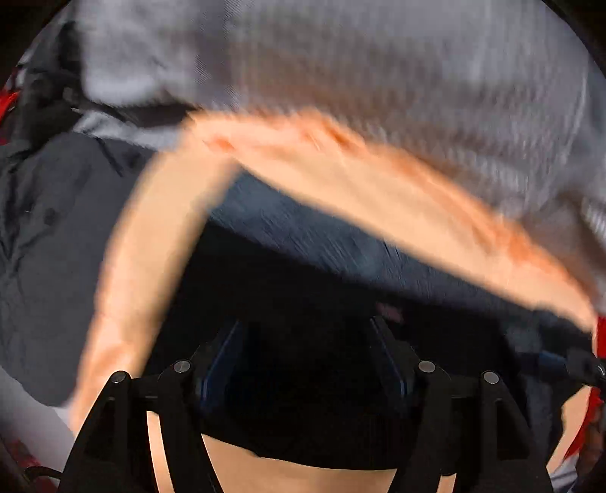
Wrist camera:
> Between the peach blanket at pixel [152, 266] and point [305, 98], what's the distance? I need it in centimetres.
16.3 centimeters.
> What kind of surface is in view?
It is a soft surface covered with several pieces of fabric.
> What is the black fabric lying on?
The black fabric is lying on a peach-colored cloth.
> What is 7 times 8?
56
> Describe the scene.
A dark piece of fabric lies on a peach cloth, with grey textured fabric above it and dark grey fabric to the left. Black gripper fingers reach in from the bottom, and bits of red show at the edges. The image is somewhat blurry.
